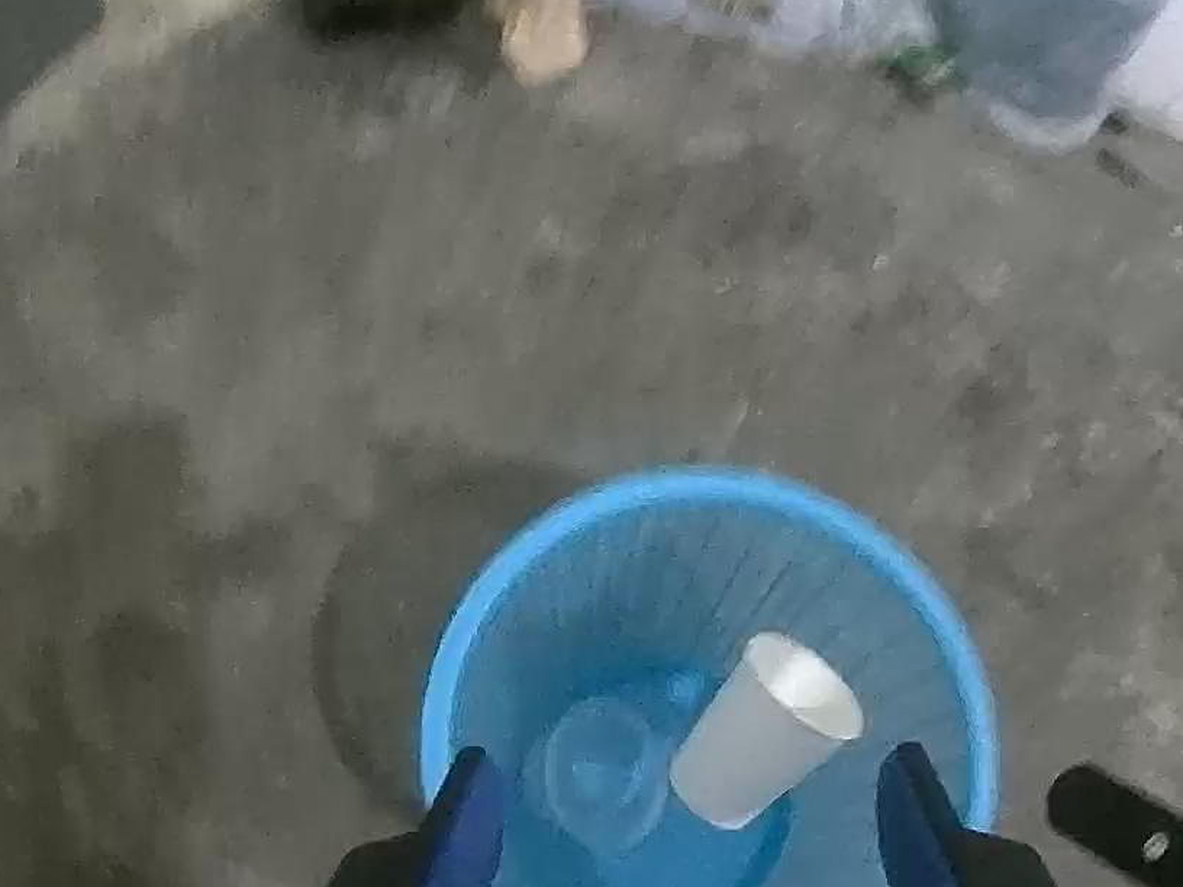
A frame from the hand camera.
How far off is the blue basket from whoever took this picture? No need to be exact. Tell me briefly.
I'd say 490 millimetres.
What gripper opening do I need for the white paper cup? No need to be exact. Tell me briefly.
Somewhere near 57 millimetres.
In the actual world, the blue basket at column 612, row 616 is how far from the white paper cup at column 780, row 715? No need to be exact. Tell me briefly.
Around 133 millimetres.
